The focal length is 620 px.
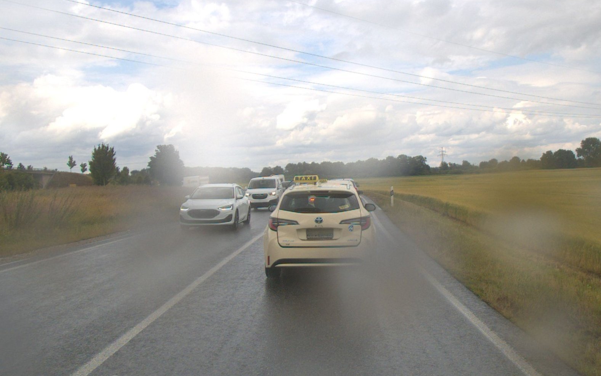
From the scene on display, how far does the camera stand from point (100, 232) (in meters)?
20.5

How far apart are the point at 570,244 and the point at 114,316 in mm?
12558

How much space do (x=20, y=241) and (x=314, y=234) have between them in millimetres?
11621

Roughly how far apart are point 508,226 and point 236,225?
9.41m

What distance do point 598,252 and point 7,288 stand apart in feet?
39.8

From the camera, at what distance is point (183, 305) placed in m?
7.64

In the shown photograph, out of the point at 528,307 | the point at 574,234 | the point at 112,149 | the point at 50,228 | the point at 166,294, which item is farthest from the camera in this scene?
the point at 112,149

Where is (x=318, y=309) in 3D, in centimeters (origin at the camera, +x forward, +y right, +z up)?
(799, 24, -150)

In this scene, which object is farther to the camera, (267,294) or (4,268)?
(4,268)

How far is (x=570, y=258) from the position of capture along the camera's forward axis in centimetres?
1553

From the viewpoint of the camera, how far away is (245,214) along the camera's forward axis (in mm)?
21551

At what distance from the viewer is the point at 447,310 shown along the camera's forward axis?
23.8 feet

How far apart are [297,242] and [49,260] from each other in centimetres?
617

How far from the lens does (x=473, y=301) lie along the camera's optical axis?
25.4ft

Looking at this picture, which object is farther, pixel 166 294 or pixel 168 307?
pixel 166 294

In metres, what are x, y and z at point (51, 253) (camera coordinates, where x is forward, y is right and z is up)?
(13.95, -5.53, -1.38)

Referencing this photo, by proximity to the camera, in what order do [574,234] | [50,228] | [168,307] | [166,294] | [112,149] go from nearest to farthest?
[168,307] → [166,294] → [574,234] → [50,228] → [112,149]

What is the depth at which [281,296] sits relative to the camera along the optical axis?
27.6 ft

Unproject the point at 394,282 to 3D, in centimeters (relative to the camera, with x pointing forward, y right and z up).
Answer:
(922, 142, -136)

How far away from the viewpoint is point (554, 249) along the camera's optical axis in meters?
16.8

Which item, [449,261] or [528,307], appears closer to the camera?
[528,307]

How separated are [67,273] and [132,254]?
2499mm

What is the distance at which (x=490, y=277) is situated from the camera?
9.52 metres
